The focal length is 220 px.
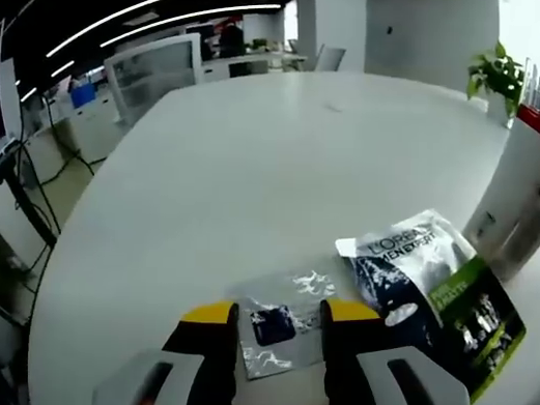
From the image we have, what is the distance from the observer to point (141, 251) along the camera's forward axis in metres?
0.16

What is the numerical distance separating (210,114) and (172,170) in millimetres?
209

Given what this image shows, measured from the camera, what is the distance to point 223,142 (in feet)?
0.97

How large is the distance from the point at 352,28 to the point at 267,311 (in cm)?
305.7

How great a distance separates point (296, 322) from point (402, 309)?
6.5 cm

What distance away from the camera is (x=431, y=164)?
22.8 cm

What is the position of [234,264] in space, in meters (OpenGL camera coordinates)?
(-0.024, -0.043, -0.146)

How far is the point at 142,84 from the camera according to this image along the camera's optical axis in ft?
2.49

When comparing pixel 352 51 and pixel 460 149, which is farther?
pixel 352 51

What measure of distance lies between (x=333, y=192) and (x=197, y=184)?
5.38 inches

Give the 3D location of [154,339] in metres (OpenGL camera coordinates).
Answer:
(-0.073, -0.084, -0.103)

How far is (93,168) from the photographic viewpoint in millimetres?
1918

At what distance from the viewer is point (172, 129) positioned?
14.36 inches

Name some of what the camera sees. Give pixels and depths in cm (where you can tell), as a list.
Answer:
- pouch stand white bottles (526, 202)
- white table (235, 171): 23.5 cm
- potted plant (500, 73)
- clear sachet (279, 326)

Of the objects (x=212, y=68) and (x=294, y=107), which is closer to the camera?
(x=294, y=107)

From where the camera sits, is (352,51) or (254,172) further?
(352,51)

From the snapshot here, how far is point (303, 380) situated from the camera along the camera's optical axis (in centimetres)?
8.5

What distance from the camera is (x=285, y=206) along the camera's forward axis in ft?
0.61
